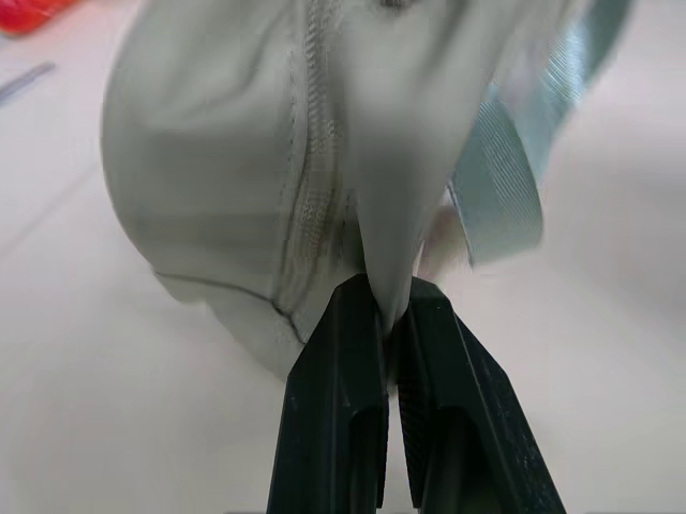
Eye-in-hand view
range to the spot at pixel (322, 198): 9.2cm
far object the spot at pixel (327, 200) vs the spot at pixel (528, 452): the spot at pixel (327, 200)
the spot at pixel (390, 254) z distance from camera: 7.4cm
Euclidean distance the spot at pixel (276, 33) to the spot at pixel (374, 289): 5.7cm
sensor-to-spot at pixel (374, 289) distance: 7.7cm
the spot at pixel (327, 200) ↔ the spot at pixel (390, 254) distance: 2.4cm
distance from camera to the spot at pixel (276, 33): 8.7cm
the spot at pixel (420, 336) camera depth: 6.9cm
